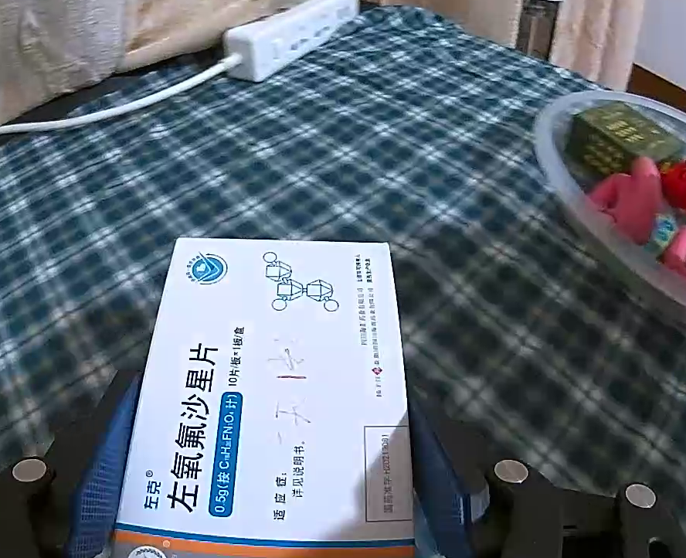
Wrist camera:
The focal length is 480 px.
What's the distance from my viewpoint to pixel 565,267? 9 inches
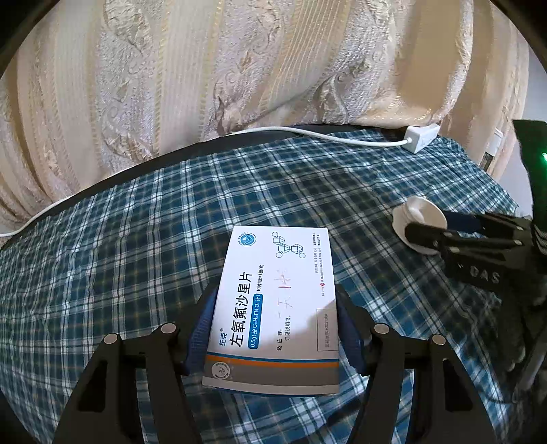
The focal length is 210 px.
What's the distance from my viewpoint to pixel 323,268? 5 inches
